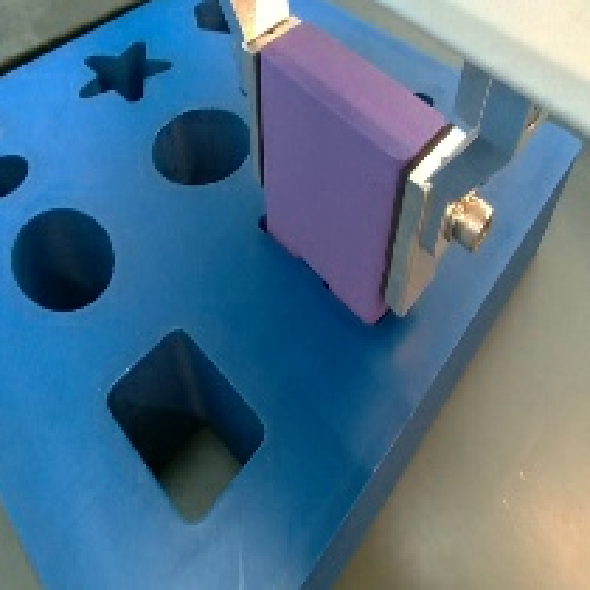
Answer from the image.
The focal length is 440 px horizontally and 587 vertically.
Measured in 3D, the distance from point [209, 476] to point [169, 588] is 6.7 cm.
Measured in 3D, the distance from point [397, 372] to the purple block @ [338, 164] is 5.2 cm.
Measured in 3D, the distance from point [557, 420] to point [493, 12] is 15.9 cm.
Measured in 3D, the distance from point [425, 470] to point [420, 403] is 5.0 cm.
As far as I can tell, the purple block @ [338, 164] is 12.1 cm from the camera.
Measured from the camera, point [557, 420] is 18.3 cm away.
